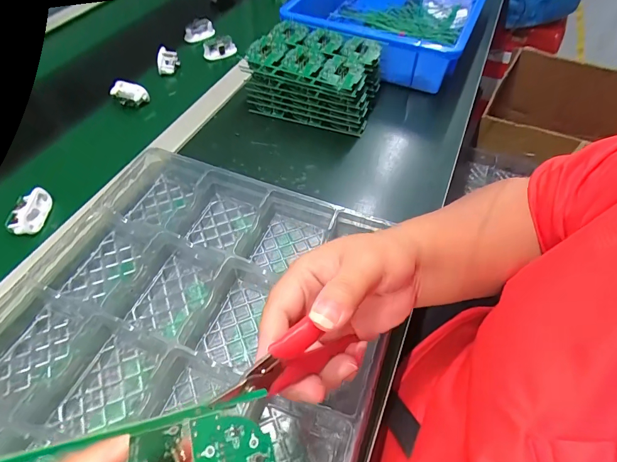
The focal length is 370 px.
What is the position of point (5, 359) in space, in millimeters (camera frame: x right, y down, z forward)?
(-255, 109, 308)

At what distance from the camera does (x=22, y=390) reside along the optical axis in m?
0.295

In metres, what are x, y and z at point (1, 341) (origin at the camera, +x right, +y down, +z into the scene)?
(-0.255, 0.092, 0.304)

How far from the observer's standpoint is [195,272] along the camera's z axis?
0.362 m

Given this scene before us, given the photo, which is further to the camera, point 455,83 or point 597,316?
point 455,83

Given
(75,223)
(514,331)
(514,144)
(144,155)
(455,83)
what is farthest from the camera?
(514,144)

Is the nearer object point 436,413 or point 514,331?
point 514,331

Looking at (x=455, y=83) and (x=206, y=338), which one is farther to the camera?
(x=455, y=83)

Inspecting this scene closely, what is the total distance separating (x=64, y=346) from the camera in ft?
1.043

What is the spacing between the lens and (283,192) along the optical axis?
0.379m

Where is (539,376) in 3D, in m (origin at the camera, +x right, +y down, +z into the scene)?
(0.127, 0.080, 0.201)

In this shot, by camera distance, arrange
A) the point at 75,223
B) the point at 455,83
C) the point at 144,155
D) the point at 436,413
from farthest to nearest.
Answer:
the point at 455,83
the point at 144,155
the point at 75,223
the point at 436,413

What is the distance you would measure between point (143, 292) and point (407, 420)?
0.271 m

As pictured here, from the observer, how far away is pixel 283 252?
0.377 meters

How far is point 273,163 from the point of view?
1.580 ft

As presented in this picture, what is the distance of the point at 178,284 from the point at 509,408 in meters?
0.287

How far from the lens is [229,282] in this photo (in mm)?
352

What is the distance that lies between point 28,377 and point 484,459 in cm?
34.2

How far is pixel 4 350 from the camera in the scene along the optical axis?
31.0cm

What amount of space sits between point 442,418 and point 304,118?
409 mm

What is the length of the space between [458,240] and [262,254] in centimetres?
18.9

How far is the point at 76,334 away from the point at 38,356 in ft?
0.105

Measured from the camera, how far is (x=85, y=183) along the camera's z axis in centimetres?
71.1
